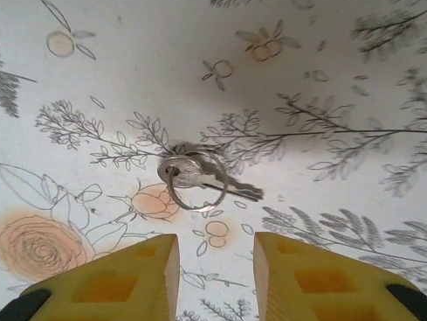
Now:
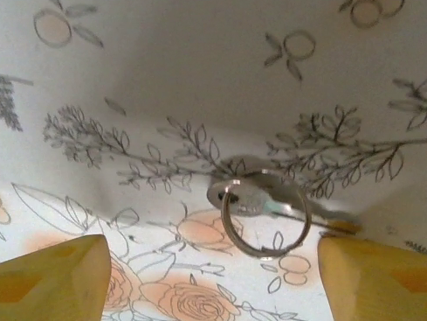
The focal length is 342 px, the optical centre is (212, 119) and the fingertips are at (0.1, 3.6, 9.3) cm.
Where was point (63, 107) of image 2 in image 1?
[56, 100]
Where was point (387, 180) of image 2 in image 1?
[276, 161]
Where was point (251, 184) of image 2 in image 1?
[189, 160]
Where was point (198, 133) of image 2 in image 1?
[155, 124]
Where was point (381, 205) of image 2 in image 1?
[273, 179]
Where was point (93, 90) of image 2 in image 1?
[82, 89]
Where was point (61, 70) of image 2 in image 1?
[61, 73]
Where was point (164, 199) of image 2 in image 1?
[124, 175]
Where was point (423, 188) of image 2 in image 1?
[297, 166]
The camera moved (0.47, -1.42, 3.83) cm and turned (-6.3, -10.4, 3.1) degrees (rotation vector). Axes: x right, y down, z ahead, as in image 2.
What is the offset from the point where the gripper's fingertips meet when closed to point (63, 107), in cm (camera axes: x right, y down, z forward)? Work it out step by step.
In image 1: (56, 100)
Lens distortion: small
Corrected for the turn = (56, 100) rotated by (6.3, 10.4, -3.1) degrees = (123, 71)
Disparity in x = 123 − 63 = 60 px
Pixels from centre = 123 − 212 = -89 px
Depth = (focal length × move right − pixels from centre × move ahead) ÷ disparity = (342 × 0.47 − (-89) × 3.83) ÷ 60 = (160.74 − (-340.87)) ÷ 60 = 501.61 ÷ 60 = 8.4 cm
Right of the camera = (x − centre x) × depth ÷ focal length = (63 − 212) × 8.4 ÷ 342 = -3.7 cm
Down from the camera = (y − centre y) × depth ÷ focal length = (107 − 119) × 8.4 ÷ 342 = -0.3 cm
Offset = (right, down, depth) − fingertips = (-3.7, -0.3, 8.4) − (0.1, 3.6, 9.3) = (-3.8, -3.9, -0.9) cm
Between the fingers? no
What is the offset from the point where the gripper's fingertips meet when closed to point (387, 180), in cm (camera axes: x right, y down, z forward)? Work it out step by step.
In image 1: (276, 161)
Lens distortion: small
Corrected for the turn = (276, 161) rotated by (6.3, 10.4, -3.1) degrees = (344, 119)
Disparity in y = 119 − 180 = -61 px
Pixels from centre = 119 − 119 = 0 px
Depth = (focal length × move down − pixels from centre × move ahead) ÷ disparity = (342 × (-1.42) − 0 × 3.83) ÷ (-61) = (-485.64 − 0) ÷ (-61) = -485.64 ÷ (-61) = 8.0 cm
Right of the camera = (x − centre x) × depth ÷ focal length = (387 − 212) × 8.0 ÷ 342 = 4.1 cm
Down from the camera = (y − centre y) × depth ÷ focal length = (180 − 119) × 8.0 ÷ 342 = 1.4 cm
Offset = (right, down, depth) − fingertips = (4.1, 1.4, 8.0) − (0.1, 3.6, 9.3) = (4.0, -2.2, -1.3) cm
Between the fingers? no
